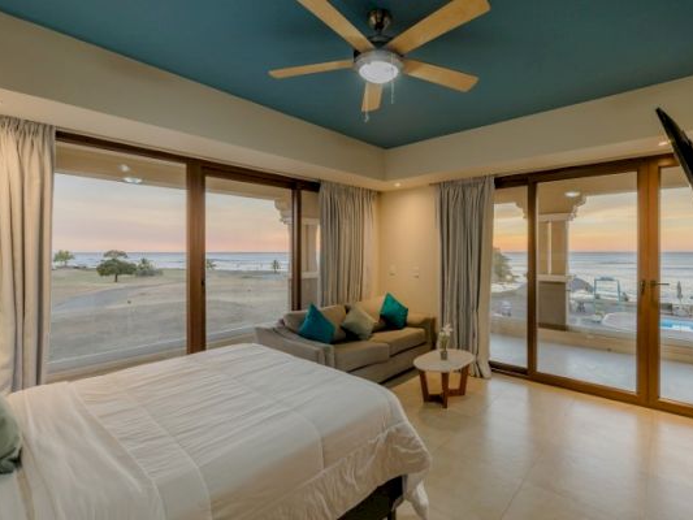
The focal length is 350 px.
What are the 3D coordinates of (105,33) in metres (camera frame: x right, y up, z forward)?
(-1.51, 1.43, 2.24)

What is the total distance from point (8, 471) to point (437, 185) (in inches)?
174

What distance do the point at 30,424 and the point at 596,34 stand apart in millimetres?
3602

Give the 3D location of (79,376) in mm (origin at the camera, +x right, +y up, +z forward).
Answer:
(-2413, -1056, 3253)

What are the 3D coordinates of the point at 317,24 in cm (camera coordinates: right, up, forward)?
(-17, 140, 206)

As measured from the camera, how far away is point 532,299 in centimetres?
391

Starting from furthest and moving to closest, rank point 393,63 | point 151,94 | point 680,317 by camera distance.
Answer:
point 680,317 → point 151,94 → point 393,63

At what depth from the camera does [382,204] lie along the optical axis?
17.4ft

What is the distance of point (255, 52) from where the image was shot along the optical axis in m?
2.39

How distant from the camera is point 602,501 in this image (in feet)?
6.51

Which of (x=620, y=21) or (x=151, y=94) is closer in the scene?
(x=620, y=21)

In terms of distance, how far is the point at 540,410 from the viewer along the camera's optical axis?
3.14 meters

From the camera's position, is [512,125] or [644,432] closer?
[644,432]

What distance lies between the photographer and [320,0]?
4.85 feet

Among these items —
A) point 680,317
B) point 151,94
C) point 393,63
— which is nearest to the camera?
point 393,63

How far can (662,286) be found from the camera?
10.3 feet

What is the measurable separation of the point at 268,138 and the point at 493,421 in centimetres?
329

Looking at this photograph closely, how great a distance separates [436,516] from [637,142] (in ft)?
10.6

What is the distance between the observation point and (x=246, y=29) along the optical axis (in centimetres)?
214

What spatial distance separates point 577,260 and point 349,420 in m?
3.37

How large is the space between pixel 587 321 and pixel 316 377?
3.32 meters

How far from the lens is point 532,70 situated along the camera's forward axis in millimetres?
2494

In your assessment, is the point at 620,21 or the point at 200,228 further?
the point at 200,228
